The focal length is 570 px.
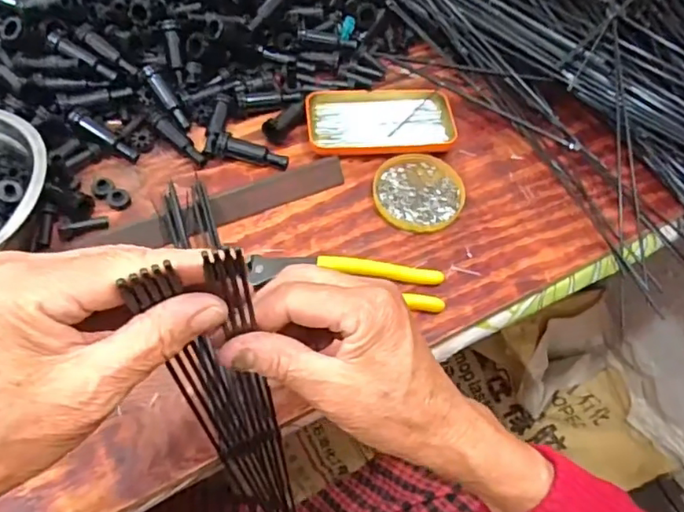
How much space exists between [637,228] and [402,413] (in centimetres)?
37.4

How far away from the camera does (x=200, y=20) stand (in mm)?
570

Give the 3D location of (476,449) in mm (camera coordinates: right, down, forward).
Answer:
(66, 95, 279)

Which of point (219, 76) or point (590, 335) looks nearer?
point (219, 76)

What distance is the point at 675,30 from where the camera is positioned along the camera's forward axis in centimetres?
59.7

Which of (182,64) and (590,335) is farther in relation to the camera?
(590,335)

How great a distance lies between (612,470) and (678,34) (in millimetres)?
936

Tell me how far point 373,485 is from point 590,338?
742mm

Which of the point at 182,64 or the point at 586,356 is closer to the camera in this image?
the point at 182,64

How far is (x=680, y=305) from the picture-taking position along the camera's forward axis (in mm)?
1020

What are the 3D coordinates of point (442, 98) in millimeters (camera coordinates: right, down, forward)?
(104, -163, 590)

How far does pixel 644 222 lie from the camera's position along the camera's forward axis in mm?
550

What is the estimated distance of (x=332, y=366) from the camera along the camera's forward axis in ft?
0.910

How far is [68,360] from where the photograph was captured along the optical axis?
0.701ft

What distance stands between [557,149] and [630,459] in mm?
871

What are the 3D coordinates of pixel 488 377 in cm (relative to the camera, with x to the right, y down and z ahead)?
(32.1, 26.6, 125.0)

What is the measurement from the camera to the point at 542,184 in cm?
56.8

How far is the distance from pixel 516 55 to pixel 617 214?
0.651 feet

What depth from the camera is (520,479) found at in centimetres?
27.9

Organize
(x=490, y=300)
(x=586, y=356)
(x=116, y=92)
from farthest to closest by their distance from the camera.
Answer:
(x=586, y=356) > (x=116, y=92) > (x=490, y=300)

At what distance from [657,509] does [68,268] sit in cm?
131.7

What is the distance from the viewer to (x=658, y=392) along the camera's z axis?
44.35 inches

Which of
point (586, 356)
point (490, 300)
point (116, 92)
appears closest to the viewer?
point (490, 300)
